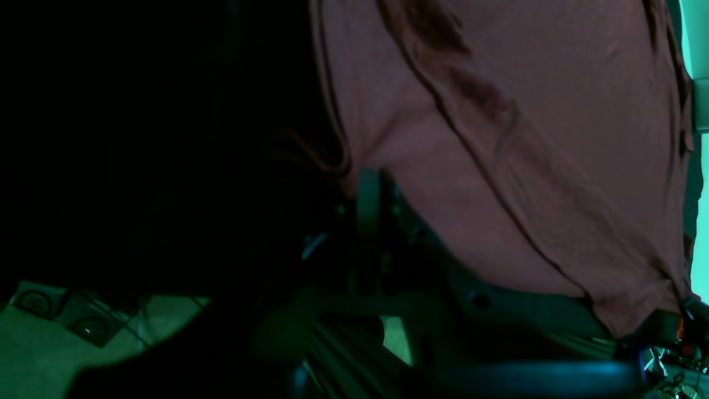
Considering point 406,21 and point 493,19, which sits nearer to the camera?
point 406,21

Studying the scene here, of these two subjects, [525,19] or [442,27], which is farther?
[525,19]

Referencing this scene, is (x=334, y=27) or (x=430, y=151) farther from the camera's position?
(x=430, y=151)

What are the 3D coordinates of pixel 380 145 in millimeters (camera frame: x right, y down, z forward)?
(13, -36, 187)

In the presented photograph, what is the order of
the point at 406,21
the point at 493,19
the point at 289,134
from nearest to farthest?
the point at 289,134 < the point at 406,21 < the point at 493,19

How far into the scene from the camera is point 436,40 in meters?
0.201

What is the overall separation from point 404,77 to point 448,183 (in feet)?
0.257

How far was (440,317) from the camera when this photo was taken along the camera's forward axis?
6.8 centimetres

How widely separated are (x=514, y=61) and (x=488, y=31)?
0.120ft

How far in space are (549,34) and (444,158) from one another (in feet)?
0.585

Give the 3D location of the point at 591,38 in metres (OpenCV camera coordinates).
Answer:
(0.236, -0.167, 0.302)

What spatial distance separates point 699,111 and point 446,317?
0.712 m

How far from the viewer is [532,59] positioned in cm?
26.4

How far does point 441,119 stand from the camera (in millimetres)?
204

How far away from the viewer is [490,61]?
24.3 centimetres

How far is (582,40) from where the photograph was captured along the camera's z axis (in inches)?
11.59

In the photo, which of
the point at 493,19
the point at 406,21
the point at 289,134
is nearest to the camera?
the point at 289,134

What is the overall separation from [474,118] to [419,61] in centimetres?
5.9

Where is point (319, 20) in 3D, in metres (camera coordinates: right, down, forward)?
(-0.021, -0.095, 0.156)

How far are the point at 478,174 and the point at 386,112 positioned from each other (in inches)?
3.45

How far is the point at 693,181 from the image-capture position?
51.1cm

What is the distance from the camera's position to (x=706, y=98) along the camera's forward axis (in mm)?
483

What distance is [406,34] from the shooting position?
189 millimetres
